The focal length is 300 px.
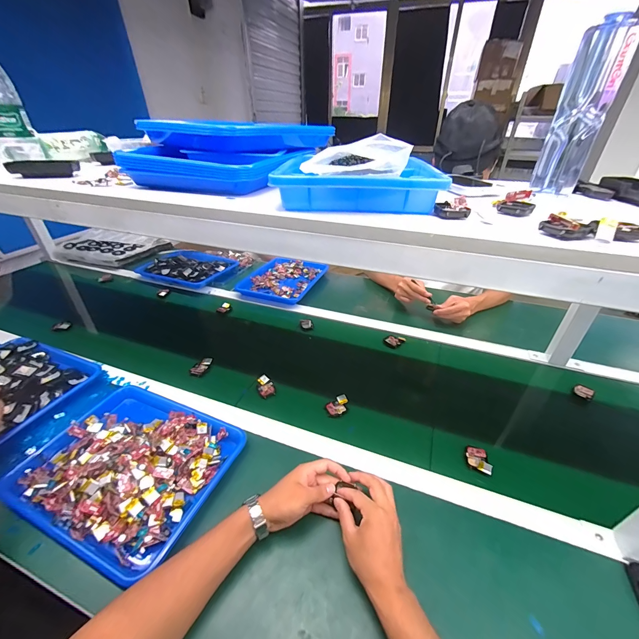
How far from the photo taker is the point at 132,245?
1228mm

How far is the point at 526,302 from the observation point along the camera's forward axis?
0.990 metres

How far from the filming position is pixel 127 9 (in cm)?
161.5

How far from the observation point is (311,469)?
0.454 meters

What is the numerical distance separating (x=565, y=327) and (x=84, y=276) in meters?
1.704

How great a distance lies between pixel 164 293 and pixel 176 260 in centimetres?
19.2

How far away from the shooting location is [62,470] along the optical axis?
0.508 meters

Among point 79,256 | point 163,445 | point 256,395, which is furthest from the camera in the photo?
point 79,256

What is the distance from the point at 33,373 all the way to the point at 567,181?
1088 millimetres

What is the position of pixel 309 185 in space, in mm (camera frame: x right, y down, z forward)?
(-11, -160, 357)

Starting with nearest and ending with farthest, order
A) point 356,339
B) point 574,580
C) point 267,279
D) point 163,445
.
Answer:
point 574,580 → point 163,445 → point 356,339 → point 267,279

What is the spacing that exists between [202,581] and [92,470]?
261 mm

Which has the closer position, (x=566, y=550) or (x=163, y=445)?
(x=566, y=550)

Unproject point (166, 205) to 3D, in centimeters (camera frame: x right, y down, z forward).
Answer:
(-20.7, -15.4, 41.2)

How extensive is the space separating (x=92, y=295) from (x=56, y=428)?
986 mm

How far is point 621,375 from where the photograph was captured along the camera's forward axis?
2.116 feet

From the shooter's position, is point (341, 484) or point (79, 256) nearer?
point (341, 484)

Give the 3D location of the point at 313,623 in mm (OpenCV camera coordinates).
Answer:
(-6, 373, 364)

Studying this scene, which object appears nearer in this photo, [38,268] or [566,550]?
[566,550]

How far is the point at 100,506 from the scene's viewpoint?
453 mm

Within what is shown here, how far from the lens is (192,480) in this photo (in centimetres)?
49.2

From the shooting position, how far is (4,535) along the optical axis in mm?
450

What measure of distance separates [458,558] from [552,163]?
0.602 meters
